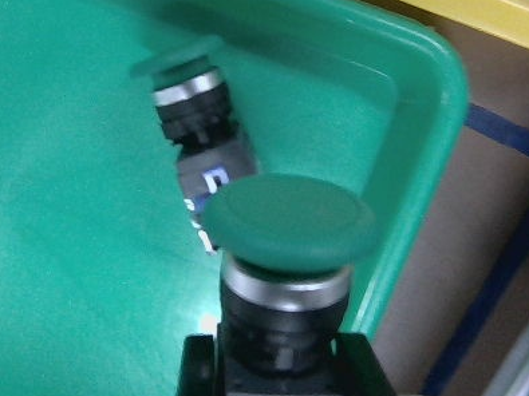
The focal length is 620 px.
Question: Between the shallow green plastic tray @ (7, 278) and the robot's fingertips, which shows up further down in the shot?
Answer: the robot's fingertips

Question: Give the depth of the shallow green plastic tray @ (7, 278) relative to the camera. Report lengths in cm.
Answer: 28.3

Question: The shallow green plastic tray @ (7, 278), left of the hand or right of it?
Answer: left

